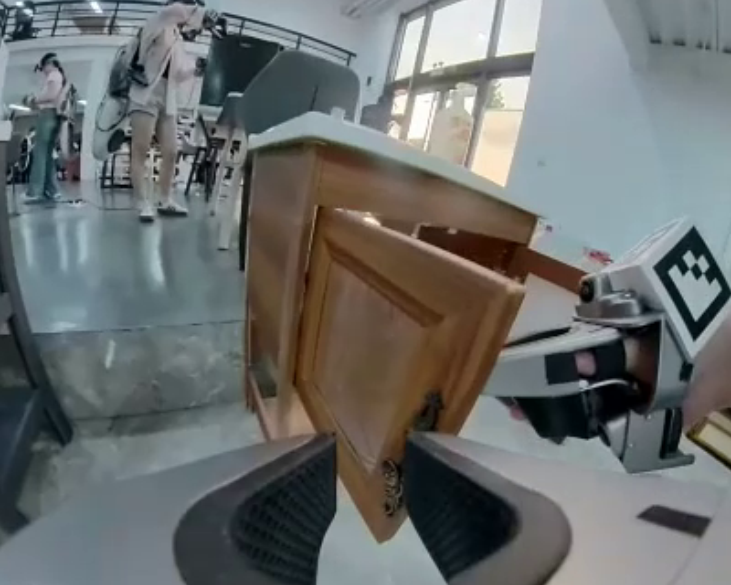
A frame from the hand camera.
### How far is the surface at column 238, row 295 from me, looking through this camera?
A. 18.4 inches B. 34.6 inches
B

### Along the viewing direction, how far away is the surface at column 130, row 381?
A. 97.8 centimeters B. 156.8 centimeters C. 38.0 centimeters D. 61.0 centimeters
D

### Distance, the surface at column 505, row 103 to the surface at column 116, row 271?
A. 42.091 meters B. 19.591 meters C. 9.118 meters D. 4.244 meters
D

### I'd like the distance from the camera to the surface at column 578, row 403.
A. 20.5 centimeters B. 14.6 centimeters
B

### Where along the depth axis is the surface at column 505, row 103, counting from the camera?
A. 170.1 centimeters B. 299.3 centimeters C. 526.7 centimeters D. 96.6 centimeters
B

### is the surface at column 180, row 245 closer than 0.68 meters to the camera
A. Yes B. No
B

